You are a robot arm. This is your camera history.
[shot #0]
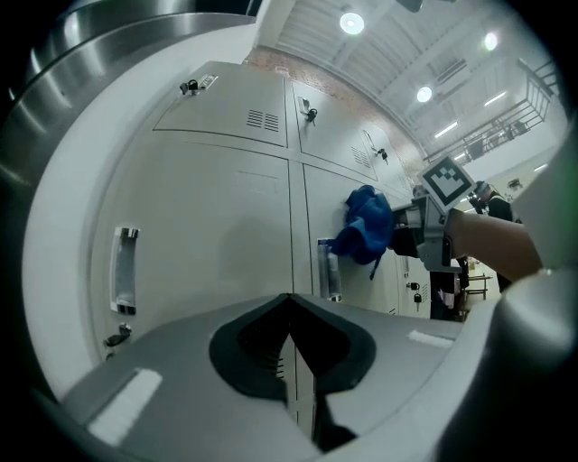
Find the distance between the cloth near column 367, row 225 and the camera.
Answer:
0.197 m.
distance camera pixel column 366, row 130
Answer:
About 0.466 m.
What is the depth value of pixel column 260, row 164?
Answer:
Maybe 0.210 m.
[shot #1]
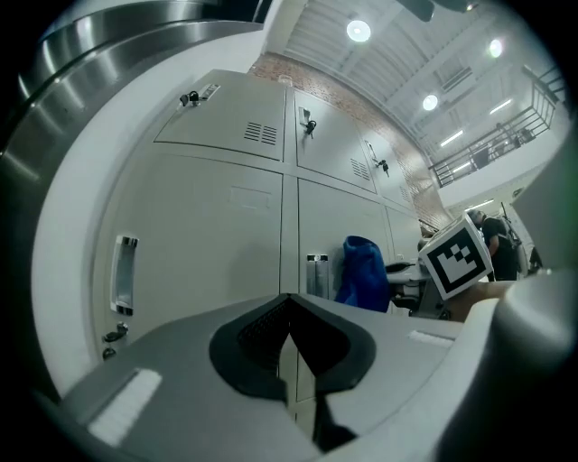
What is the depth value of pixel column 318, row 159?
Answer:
Estimated at 0.298 m.
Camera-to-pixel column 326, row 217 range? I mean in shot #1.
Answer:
Maybe 0.253 m.
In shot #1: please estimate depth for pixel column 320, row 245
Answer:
About 0.231 m.
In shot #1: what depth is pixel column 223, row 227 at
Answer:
0.180 m from the camera.
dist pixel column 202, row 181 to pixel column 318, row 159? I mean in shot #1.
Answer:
Straight line: 0.250 m.
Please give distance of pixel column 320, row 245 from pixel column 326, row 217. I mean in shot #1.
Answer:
Estimated: 0.058 m.
